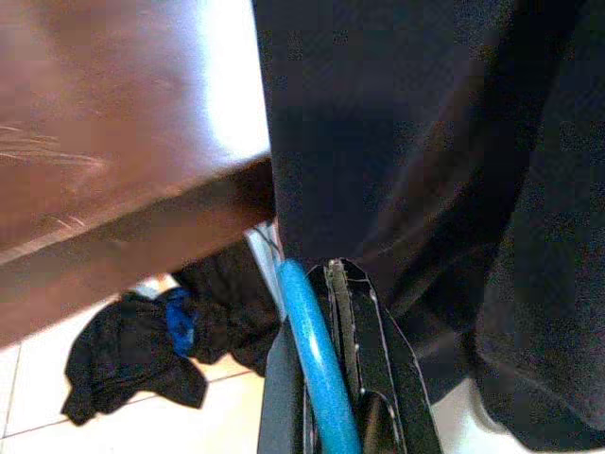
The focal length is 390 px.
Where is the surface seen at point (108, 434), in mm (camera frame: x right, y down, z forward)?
(-403, 427, 783)

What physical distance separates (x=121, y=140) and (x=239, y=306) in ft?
2.311

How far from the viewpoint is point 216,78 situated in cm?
21.6

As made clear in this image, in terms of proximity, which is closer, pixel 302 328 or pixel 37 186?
pixel 302 328

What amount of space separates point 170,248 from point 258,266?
61.6 centimetres

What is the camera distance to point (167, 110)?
196 millimetres

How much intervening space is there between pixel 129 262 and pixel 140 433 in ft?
2.496

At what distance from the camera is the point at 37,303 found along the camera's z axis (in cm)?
18.2

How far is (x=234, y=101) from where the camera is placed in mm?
203

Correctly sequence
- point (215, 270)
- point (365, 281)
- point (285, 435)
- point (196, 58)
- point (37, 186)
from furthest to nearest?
point (215, 270) → point (196, 58) → point (37, 186) → point (365, 281) → point (285, 435)

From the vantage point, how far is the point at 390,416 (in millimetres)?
63

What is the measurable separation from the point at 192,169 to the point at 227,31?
13.0 centimetres

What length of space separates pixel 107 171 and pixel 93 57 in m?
0.106

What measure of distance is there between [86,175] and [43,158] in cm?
2.4

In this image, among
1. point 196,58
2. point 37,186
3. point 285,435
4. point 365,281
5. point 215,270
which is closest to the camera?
point 285,435

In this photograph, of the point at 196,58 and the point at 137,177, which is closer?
the point at 137,177

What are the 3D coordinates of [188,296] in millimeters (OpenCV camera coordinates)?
(-274, 165, 904)

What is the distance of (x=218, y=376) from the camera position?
2.819 ft

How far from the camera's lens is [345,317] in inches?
3.10

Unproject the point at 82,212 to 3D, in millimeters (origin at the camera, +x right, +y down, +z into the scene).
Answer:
(-90, -6, 156)

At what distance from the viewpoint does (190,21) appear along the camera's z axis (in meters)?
0.261

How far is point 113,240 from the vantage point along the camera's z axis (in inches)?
7.05

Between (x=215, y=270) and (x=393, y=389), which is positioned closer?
(x=393, y=389)
